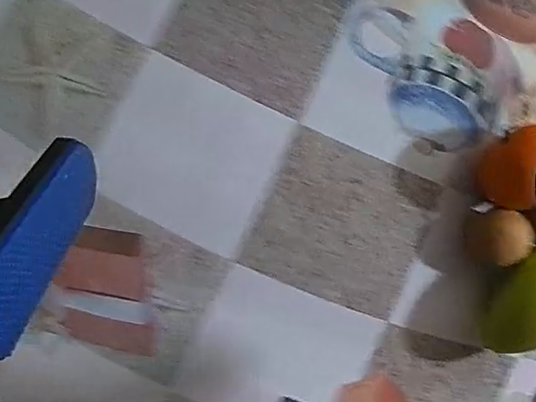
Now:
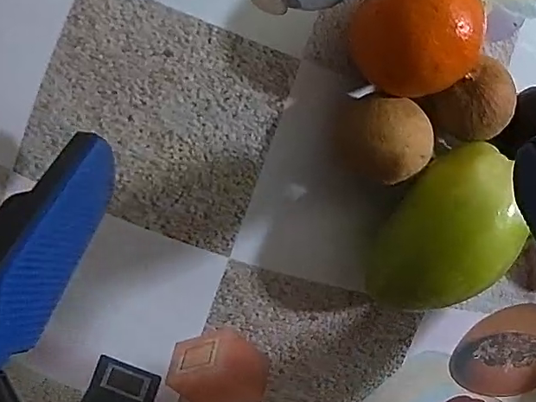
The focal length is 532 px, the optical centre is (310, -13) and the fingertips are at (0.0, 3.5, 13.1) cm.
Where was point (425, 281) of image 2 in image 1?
[518, 335]
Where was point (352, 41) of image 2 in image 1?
[477, 173]
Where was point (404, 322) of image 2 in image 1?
[500, 370]
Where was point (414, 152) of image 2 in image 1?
[518, 246]
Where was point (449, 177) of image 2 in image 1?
out of view
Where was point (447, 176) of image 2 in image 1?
out of view
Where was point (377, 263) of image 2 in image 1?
[487, 324]
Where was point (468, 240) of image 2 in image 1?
out of view
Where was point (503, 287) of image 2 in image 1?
out of view
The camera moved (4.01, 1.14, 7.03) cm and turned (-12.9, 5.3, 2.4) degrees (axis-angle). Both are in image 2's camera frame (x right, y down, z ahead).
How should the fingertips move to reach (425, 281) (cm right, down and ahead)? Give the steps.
Match in image 1: (518, 335)
Lens distortion: too large to triangulate
Depth ≈ 11.6 cm
Right of the camera ≈ 2.9 cm
Down from the camera ≈ 7.3 cm
Offset = (right, down, depth) - fingertips = (2.9, 7.3, 11.6) - (0.0, 3.5, 13.1) = (2.9, 3.8, -1.5) cm
Between the fingers? no
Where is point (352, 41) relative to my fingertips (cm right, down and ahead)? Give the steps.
Match in image 1: (477, 173)
Lens distortion: too large to triangulate
Depth ≈ 13.6 cm
Right of the camera = (x - centre x) · depth / focal length = (352 - 310) · 13.6 / 532 = 1.1 cm
Down from the camera = (y - centre y) · depth / focal length = (41 - (-13)) · 13.6 / 532 = 1.4 cm
Offset = (right, down, depth) - fingertips = (1.1, 1.4, 13.6) - (0.0, 3.5, 13.1) = (1.1, -2.1, 0.5) cm
Between the fingers? no
